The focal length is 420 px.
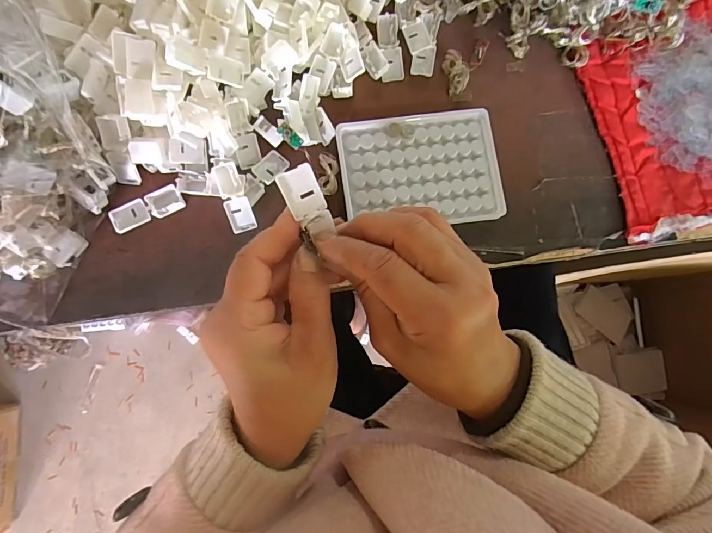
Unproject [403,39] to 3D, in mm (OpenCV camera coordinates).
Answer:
(42, -199, 370)

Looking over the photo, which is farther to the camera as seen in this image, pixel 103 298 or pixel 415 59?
pixel 415 59

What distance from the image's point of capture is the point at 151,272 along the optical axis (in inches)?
13.35

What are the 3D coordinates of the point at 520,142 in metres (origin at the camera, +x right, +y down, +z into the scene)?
(0.147, -0.111, 0.376)

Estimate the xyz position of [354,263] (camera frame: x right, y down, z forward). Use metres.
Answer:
(-0.001, -0.002, 0.211)

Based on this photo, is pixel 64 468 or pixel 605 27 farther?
pixel 64 468

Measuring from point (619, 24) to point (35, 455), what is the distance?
4.316ft

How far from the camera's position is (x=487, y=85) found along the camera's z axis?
1.240 feet

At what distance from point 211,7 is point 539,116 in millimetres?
285

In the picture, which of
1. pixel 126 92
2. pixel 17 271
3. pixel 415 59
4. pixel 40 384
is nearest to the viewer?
pixel 126 92

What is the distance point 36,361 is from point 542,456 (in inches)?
44.03

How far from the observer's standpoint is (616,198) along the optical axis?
37.2cm

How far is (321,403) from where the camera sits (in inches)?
8.94

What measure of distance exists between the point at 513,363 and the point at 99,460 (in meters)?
1.125

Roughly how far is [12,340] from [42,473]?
314 mm

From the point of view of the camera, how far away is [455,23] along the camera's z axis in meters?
0.384

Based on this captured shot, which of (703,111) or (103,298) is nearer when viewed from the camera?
(103,298)

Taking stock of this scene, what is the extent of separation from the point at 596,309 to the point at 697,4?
743mm

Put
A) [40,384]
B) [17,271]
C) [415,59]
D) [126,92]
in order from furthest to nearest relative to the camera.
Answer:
[40,384] → [415,59] → [17,271] → [126,92]

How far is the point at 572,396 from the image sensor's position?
0.251m

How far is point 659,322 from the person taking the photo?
1018mm

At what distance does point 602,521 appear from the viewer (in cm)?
19.4

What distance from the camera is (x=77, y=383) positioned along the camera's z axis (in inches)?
39.32
